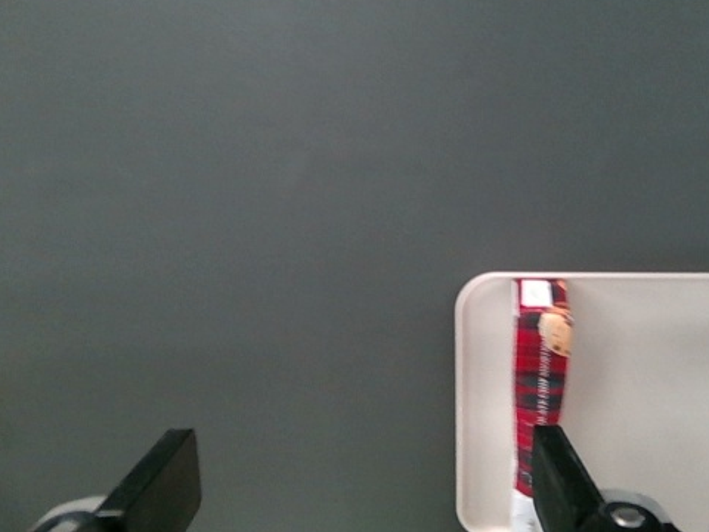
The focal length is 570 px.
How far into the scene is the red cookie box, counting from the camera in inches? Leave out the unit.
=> 16.6
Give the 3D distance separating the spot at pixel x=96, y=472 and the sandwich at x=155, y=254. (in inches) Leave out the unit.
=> no sandwich in this image
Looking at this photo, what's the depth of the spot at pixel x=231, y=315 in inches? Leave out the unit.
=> 20.3
